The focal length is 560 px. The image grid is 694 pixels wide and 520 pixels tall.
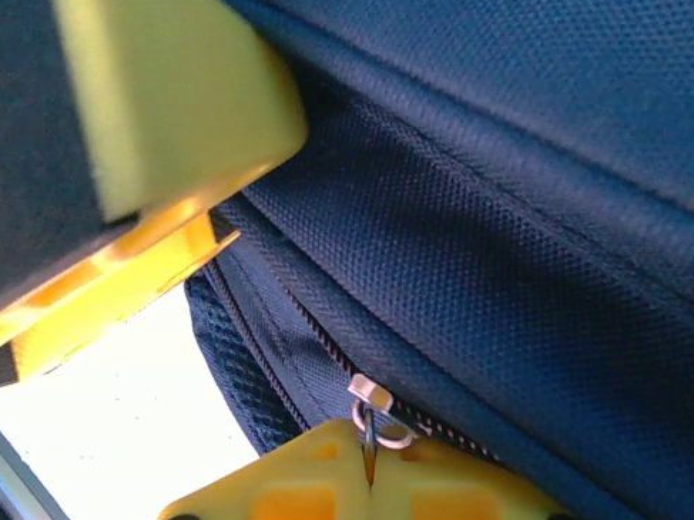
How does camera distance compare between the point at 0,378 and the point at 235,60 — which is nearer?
the point at 235,60

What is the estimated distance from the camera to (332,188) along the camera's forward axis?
8.0 centimetres

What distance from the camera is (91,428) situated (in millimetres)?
266

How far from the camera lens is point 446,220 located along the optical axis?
0.07 meters

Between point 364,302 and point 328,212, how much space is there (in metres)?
0.01

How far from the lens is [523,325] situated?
2.59 inches

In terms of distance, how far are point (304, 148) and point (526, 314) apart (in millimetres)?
40

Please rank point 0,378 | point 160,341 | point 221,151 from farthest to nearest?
1. point 160,341
2. point 0,378
3. point 221,151

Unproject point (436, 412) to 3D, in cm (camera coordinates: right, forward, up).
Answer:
(1.2, 7.3, -2.0)

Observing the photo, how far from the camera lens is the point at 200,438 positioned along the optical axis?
0.23m

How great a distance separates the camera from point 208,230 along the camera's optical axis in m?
0.12

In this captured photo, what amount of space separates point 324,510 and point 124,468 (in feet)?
0.72

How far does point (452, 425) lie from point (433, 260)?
0.02m

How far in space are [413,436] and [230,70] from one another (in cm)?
5.7

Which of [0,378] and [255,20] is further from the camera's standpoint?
[0,378]

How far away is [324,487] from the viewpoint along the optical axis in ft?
0.23

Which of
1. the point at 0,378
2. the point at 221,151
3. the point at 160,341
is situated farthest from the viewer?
the point at 160,341

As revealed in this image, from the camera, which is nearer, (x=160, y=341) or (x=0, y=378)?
(x=0, y=378)

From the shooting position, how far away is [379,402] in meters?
0.08

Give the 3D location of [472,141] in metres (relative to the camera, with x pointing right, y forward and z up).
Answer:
(0.014, 0.062, 0.013)

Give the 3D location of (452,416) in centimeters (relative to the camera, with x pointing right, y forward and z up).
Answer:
(1.4, 7.2, -2.0)

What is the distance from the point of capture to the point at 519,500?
66 mm
